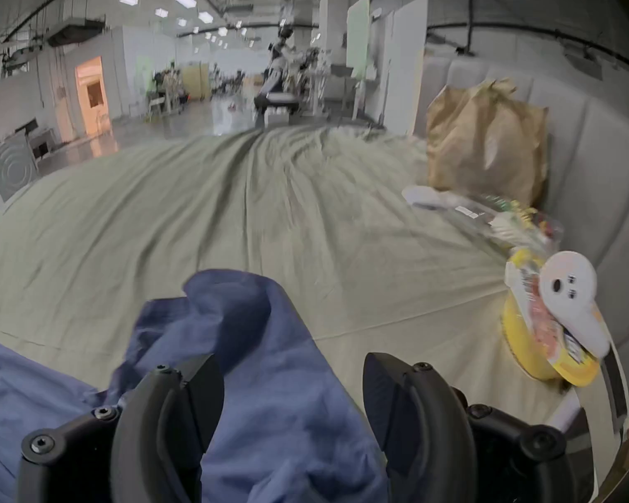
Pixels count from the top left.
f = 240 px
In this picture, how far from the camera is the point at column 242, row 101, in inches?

178.8 inches

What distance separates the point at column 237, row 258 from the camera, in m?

0.262 metres

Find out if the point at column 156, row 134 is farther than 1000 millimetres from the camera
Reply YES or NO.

YES

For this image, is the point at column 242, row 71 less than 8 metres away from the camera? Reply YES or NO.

YES

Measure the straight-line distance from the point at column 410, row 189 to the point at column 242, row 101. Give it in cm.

561.4 centimetres

